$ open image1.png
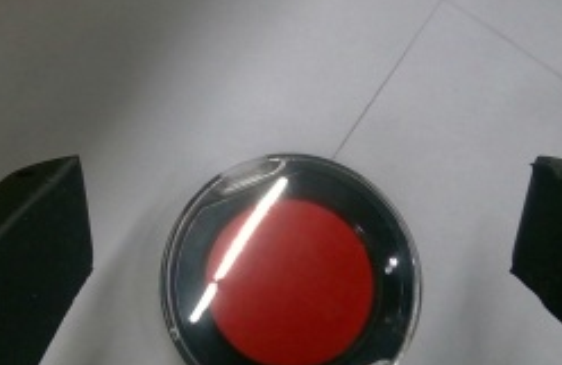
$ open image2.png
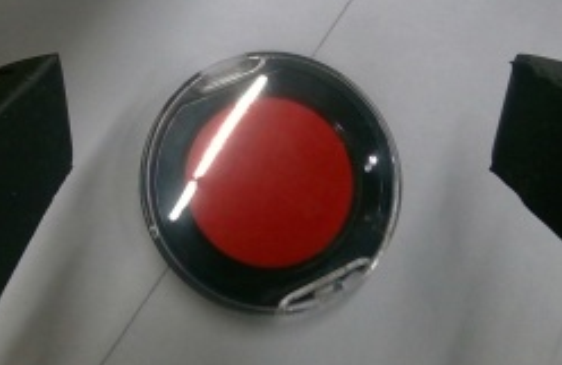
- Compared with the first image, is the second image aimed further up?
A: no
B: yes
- A
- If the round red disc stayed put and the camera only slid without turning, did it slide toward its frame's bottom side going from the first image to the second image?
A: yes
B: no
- A
